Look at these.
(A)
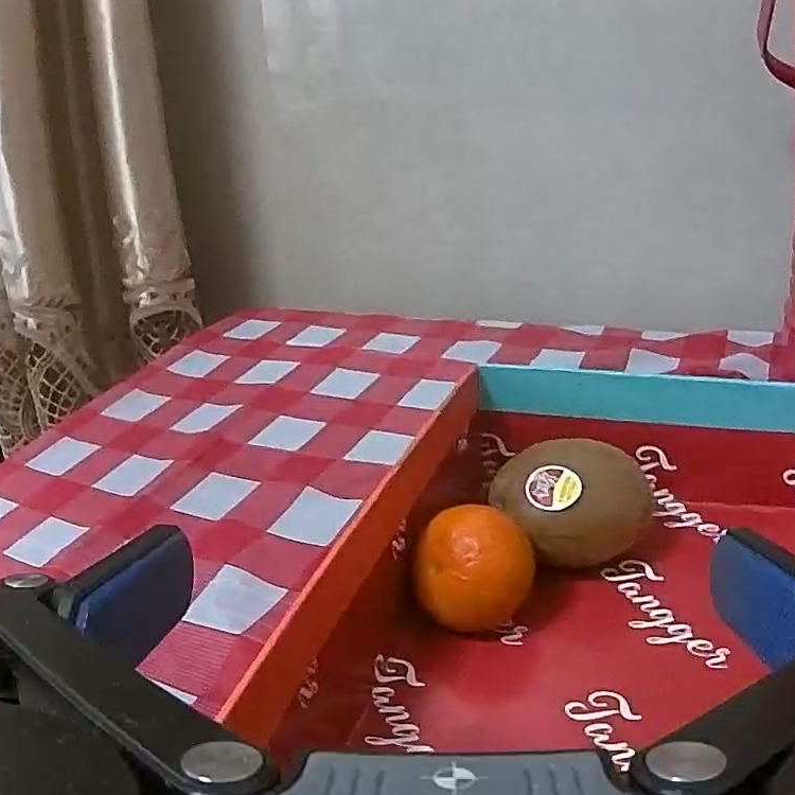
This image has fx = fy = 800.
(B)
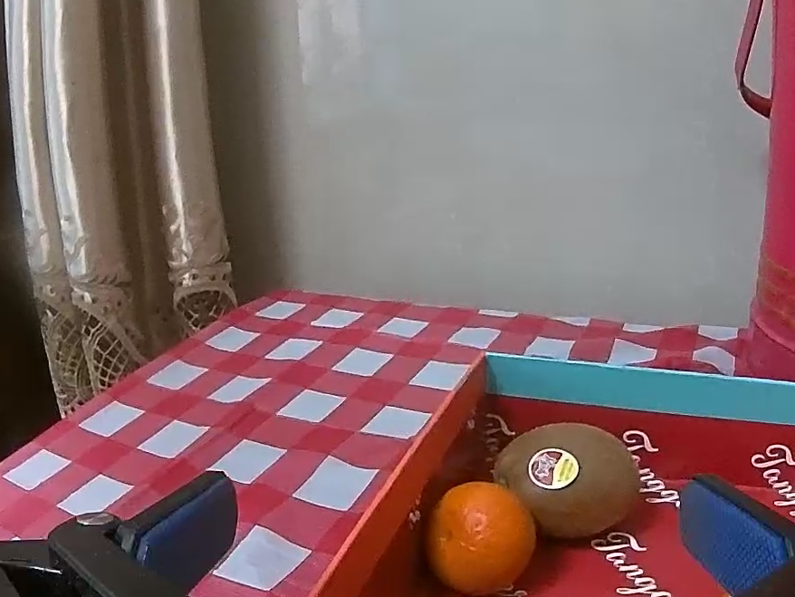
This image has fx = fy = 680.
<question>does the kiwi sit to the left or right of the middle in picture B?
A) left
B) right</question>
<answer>B</answer>
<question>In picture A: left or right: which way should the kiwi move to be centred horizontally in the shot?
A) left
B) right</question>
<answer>A</answer>
